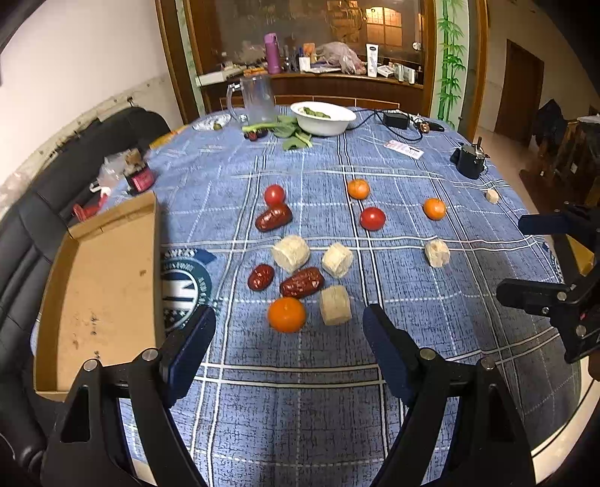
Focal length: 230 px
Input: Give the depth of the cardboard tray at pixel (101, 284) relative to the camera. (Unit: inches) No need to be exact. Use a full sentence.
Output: The cardboard tray at pixel (101, 284) has a depth from the camera of 10 inches.
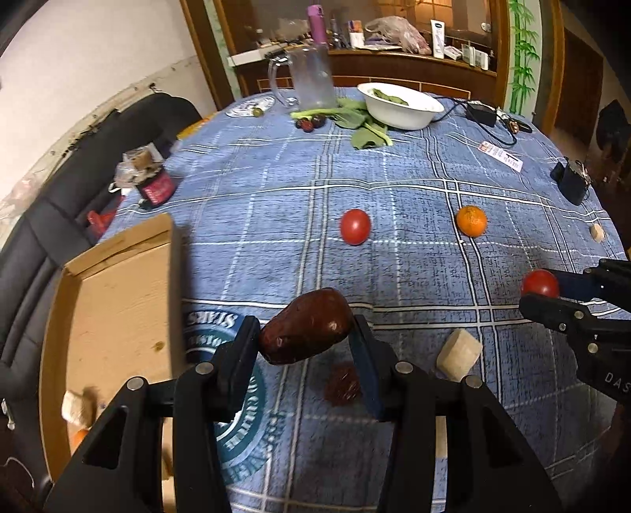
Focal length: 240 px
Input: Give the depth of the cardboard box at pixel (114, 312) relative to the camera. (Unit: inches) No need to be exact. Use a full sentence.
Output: The cardboard box at pixel (114, 312) has a depth from the camera of 8 inches.
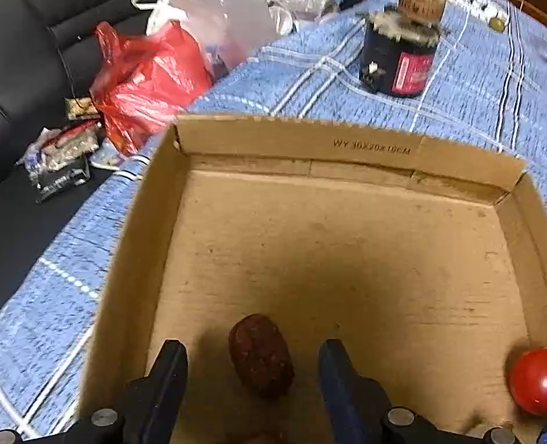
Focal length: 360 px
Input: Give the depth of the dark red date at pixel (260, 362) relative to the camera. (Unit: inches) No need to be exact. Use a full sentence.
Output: The dark red date at pixel (260, 362) has a depth from the camera of 5 inches.
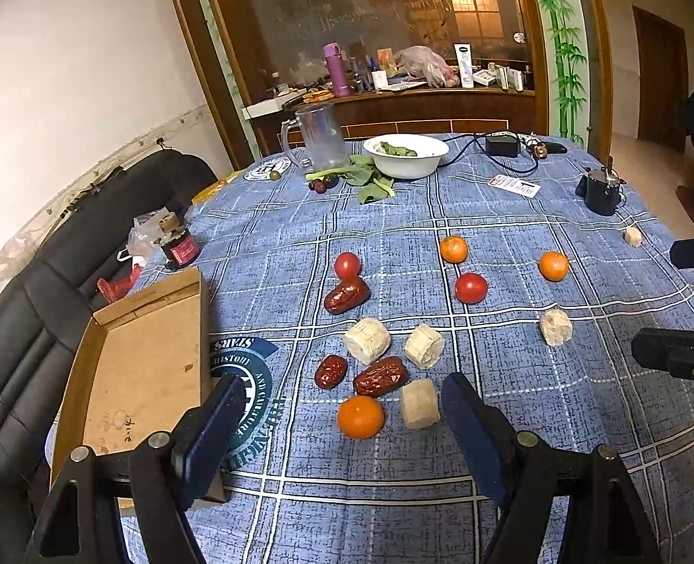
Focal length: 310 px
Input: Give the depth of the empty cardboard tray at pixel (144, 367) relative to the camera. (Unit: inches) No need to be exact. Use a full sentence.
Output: The empty cardboard tray at pixel (144, 367) has a depth from the camera of 12 inches.
